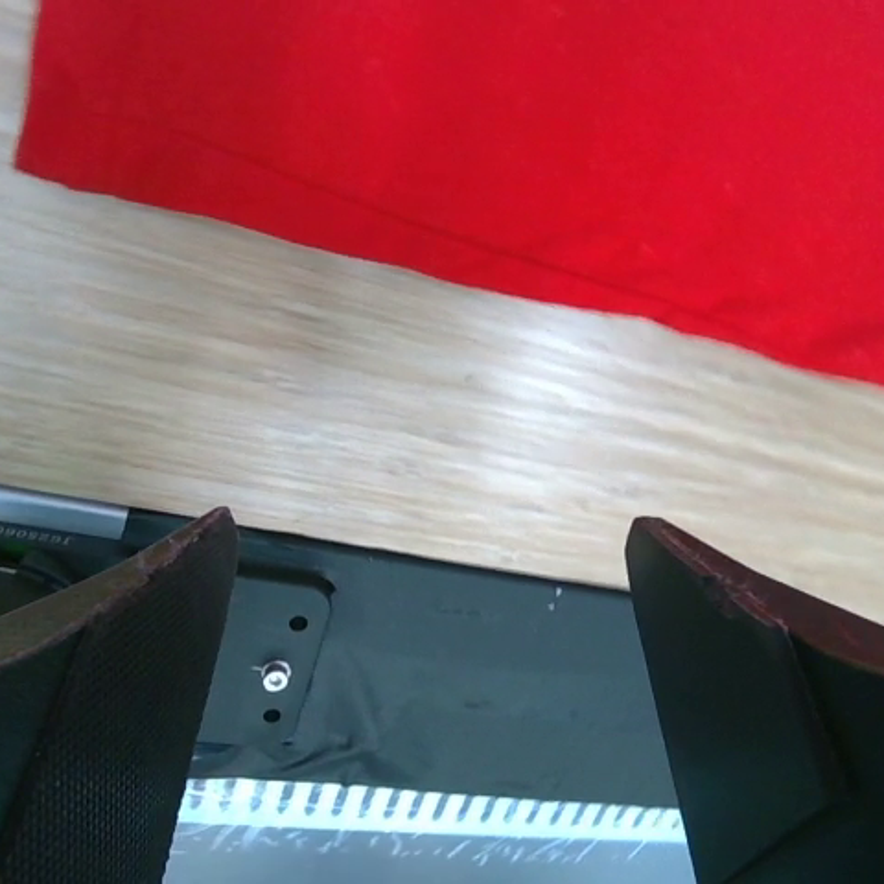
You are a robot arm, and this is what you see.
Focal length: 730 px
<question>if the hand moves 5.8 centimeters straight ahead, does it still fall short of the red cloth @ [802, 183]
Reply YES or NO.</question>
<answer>YES</answer>
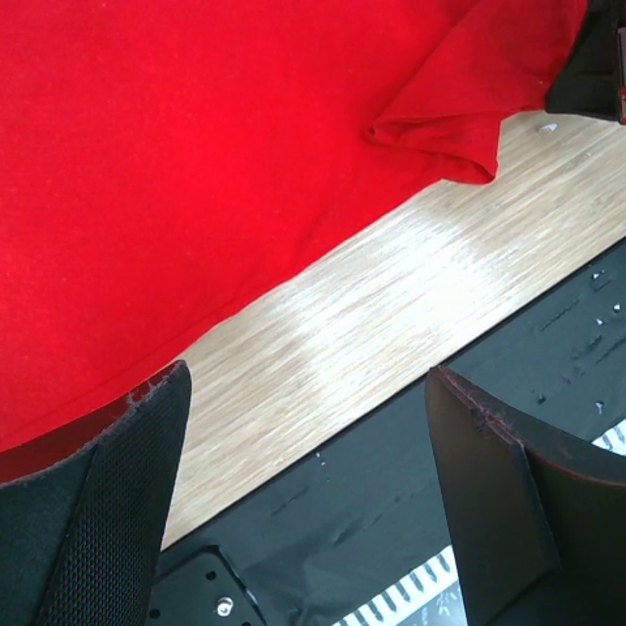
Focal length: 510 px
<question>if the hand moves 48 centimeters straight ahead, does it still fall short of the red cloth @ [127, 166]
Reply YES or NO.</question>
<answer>NO</answer>
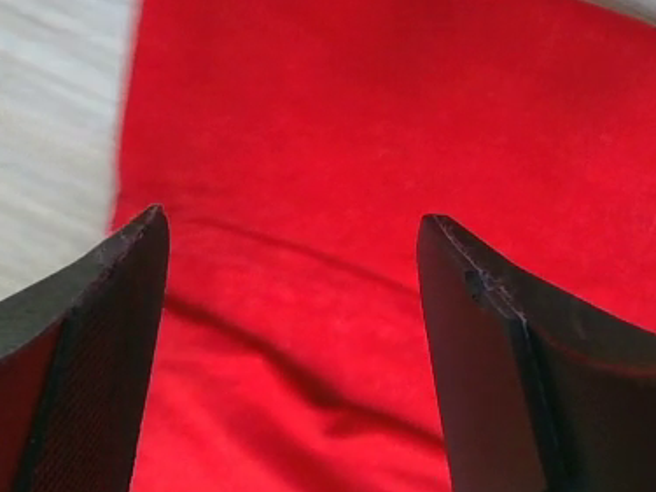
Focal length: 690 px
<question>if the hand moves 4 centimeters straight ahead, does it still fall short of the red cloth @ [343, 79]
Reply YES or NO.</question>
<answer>YES</answer>
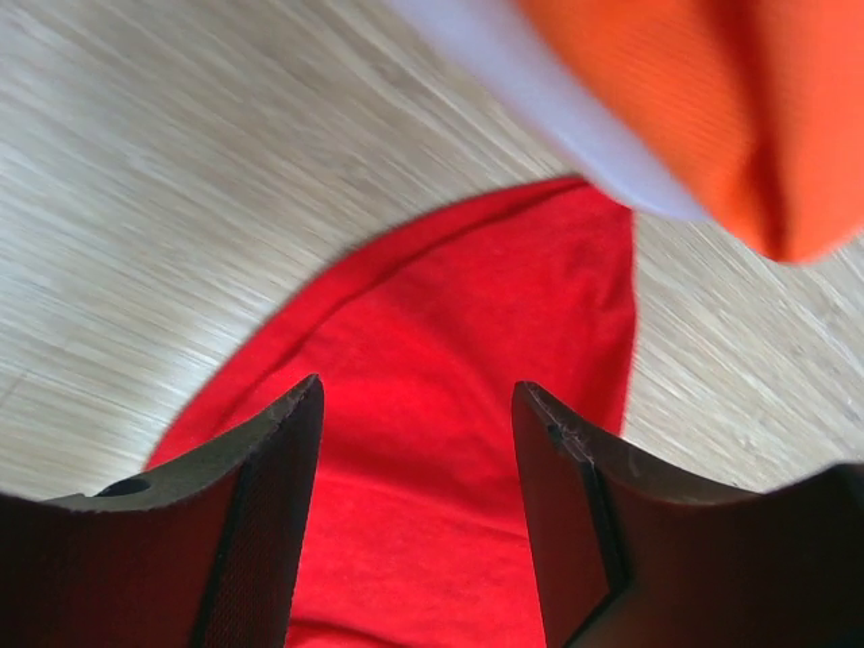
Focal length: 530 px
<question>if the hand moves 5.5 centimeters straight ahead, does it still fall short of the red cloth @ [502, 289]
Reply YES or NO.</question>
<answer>YES</answer>
